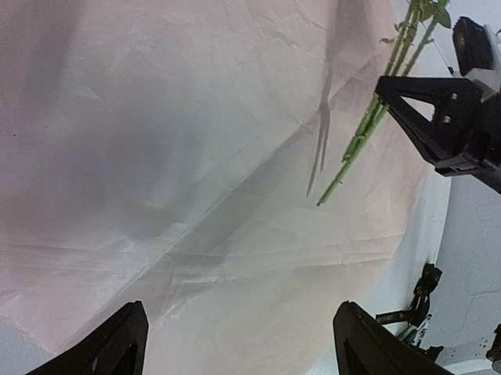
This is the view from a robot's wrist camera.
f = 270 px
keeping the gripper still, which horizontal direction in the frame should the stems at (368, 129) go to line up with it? left
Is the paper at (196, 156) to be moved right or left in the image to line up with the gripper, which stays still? right
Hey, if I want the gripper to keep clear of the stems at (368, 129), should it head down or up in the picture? down
